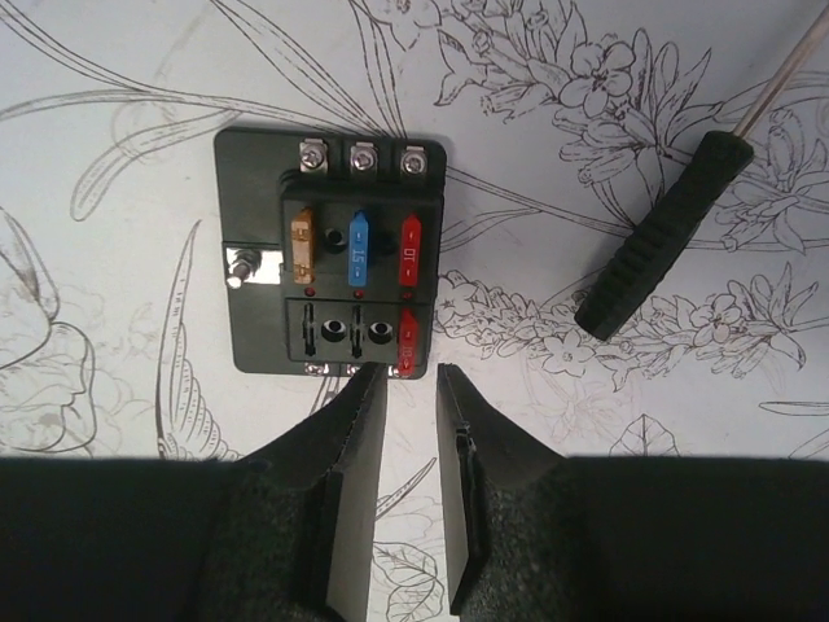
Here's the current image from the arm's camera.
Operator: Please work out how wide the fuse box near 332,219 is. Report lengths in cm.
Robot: 6.9 centimeters.
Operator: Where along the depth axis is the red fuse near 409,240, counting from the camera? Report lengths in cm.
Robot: 14.6 centimeters.
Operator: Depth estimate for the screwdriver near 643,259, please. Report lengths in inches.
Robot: 6.4 inches.
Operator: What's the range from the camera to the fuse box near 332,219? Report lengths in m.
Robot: 0.146 meters.
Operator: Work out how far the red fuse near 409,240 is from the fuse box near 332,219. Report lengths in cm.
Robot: 2.3 centimeters.
